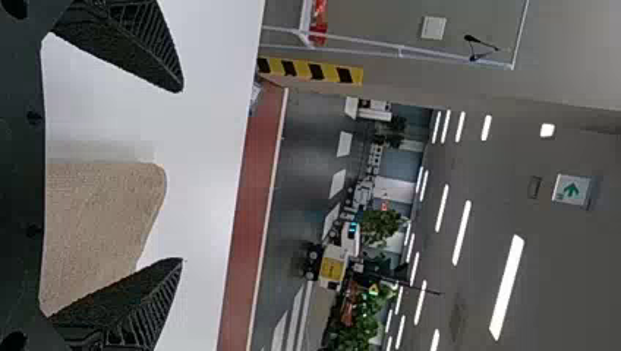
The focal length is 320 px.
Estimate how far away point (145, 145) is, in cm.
33.8
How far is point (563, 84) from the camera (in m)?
1.713
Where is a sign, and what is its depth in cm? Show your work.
Position in the image: (571, 187)
Edges: (569, 204), (574, 175)
Span in pixels = √((574 - 569)² + (204 - 175)²) = 29 px
Physical span ≈ 23.6 cm
Distance = focal length · physical span / span in pixels = 320 · 23.6 / 29 = 260.4 cm
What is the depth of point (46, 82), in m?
0.232
